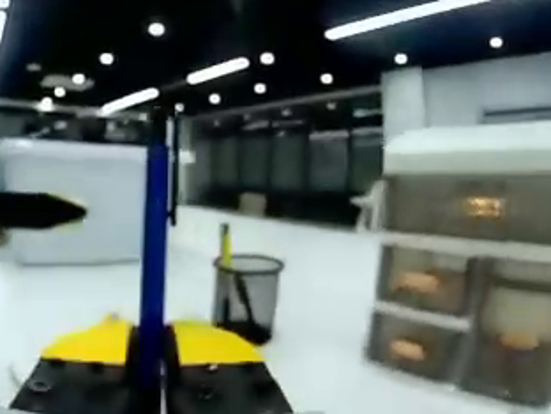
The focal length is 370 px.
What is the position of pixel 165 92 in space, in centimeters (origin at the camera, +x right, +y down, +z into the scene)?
(-167.7, -176.5, 542.8)

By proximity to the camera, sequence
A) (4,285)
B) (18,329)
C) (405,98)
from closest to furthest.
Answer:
(18,329) < (4,285) < (405,98)

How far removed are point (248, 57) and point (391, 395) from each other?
16.991 feet

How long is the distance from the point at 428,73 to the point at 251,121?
291.5 centimetres

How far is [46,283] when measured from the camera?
53.0 cm

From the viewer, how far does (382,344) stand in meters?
0.369

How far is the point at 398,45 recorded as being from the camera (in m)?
4.782

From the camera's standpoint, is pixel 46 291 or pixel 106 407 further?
pixel 46 291

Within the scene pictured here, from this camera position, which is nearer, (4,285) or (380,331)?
(380,331)

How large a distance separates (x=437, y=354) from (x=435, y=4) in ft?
12.195

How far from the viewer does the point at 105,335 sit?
0.306 ft

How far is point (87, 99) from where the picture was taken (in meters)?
5.275

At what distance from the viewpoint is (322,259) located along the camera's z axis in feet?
2.995

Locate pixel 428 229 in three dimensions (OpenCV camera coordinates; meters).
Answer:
(0.146, 0.025, 0.335)

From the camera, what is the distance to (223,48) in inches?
189.56

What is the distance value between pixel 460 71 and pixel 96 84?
18.121 ft

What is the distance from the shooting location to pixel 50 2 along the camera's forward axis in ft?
9.835

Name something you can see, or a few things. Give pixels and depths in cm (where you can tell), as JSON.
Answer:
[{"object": "blue pen", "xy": [154, 223], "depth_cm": 11.0}, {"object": "mesh cup", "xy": [246, 294]}]
